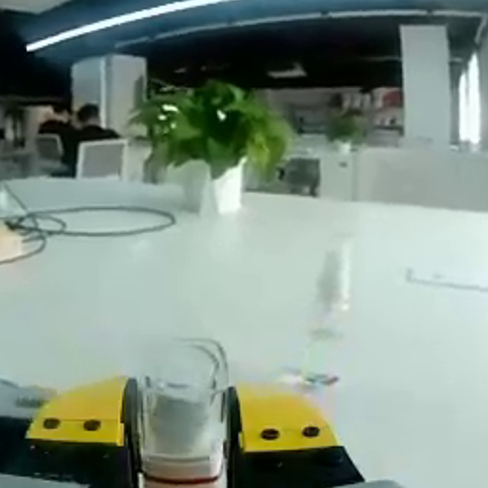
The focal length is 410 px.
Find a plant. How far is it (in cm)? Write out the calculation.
Location: (214, 122)
Opposite edges: (205, 83), (216, 176)
Apparent size = sqrt((216 - 205)**2 + (176 - 83)**2) = 94 px
Physical size ~ 20.9 cm
Depth = focal length * physical size / apparent size = 410 * 20.9 / 94 = 91.2 cm
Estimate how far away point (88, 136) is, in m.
3.190
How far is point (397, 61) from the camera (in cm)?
468.0
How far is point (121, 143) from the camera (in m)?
2.920
